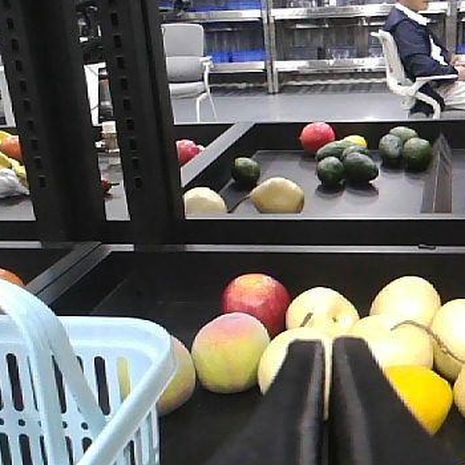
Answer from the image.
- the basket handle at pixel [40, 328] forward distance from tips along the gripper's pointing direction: 15.6 cm
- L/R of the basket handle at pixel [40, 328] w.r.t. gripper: Left
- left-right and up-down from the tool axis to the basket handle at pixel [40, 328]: Left by 12.4 cm and down by 7.7 cm
